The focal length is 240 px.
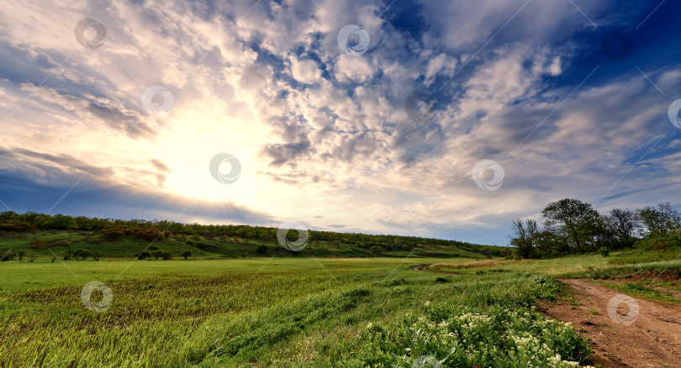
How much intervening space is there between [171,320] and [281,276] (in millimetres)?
22562

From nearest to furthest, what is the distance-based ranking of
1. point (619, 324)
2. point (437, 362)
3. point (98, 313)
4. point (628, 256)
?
1. point (437, 362)
2. point (619, 324)
3. point (98, 313)
4. point (628, 256)

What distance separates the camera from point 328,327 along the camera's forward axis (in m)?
11.8

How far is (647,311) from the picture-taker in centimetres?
1202

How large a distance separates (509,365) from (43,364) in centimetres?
1473

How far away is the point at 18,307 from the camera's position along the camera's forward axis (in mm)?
14898

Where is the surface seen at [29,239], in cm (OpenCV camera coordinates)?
(-10374, 1862, 7994)

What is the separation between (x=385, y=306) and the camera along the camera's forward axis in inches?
567

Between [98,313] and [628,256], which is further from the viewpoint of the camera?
[628,256]

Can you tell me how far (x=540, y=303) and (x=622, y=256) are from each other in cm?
4706

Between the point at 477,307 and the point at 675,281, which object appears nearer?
the point at 477,307

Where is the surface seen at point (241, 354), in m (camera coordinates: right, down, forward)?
(-3.97, 6.85, 9.66)

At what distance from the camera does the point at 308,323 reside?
13125 millimetres

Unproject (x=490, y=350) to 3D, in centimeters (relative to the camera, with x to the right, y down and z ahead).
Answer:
(381, 423, 609)

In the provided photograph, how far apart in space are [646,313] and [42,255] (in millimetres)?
109130

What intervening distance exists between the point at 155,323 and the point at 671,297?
3209 centimetres

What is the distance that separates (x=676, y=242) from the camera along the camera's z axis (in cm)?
3150

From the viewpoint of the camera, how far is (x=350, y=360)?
6332mm

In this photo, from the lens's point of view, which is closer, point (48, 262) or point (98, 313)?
point (98, 313)

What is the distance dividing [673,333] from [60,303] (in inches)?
1290

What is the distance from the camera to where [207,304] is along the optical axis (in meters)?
18.8

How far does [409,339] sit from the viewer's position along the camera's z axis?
23.4 feet

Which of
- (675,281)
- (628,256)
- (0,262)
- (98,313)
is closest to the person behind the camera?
(98,313)
